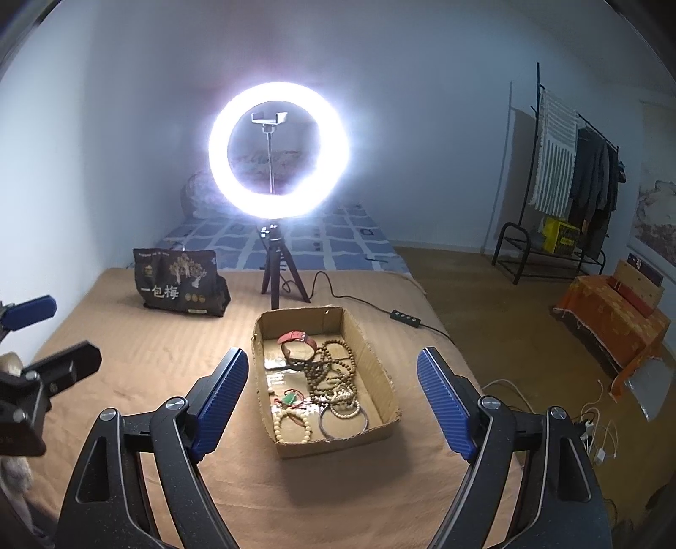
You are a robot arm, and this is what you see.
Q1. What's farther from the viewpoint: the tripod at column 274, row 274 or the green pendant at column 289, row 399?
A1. Looks like the tripod.

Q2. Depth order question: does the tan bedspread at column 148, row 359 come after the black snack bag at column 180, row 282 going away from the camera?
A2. No.

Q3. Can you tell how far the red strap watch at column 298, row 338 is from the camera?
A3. 0.403 m from the camera.

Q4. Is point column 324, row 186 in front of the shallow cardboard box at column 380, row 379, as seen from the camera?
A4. No.

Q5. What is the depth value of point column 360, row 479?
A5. I'd estimate 0.260 m.

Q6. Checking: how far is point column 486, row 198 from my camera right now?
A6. Somewhere near 1.761 m.

